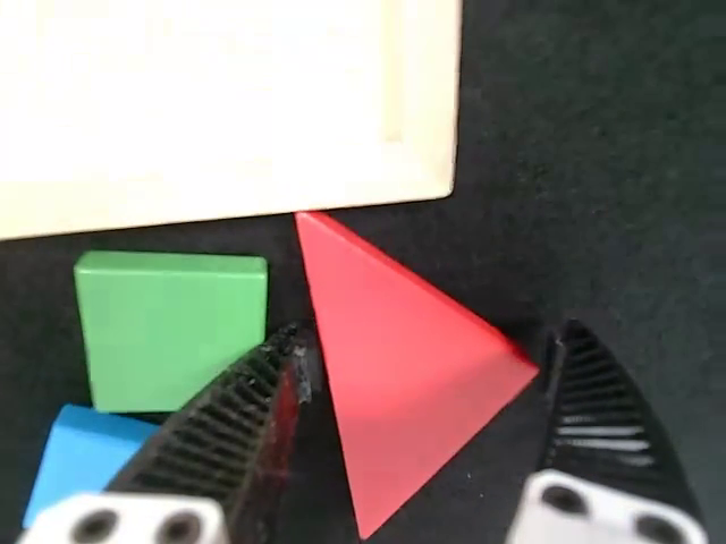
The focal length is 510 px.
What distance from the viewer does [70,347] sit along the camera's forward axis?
11.7cm

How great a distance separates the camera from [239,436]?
9.1cm

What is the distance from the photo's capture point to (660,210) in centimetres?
12.9

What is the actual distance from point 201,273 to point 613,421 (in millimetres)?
82

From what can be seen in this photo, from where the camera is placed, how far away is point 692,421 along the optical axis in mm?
169

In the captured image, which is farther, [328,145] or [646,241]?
[646,241]

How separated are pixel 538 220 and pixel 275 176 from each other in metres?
0.064

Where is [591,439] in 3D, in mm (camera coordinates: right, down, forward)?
(39, 29, 87)

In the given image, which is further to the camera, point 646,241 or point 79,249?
point 646,241

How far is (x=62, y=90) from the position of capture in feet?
0.302

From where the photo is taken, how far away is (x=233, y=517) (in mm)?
76

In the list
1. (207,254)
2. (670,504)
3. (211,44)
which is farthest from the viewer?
(207,254)

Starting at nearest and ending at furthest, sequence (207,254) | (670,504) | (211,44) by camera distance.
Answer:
(670,504) < (211,44) < (207,254)

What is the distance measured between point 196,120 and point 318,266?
3.6 centimetres

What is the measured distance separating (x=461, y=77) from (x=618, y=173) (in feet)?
0.155

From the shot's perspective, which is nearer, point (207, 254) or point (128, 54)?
point (128, 54)

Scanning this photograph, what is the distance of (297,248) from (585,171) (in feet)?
0.227

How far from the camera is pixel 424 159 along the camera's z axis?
103mm

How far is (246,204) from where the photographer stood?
0.102 m

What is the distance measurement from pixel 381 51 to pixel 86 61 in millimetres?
53

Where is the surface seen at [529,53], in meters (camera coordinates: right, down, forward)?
(0.035, -0.043, 0.106)

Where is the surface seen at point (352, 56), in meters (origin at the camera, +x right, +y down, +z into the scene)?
(-0.001, -0.039, 0.096)

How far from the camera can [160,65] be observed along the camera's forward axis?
0.306 ft
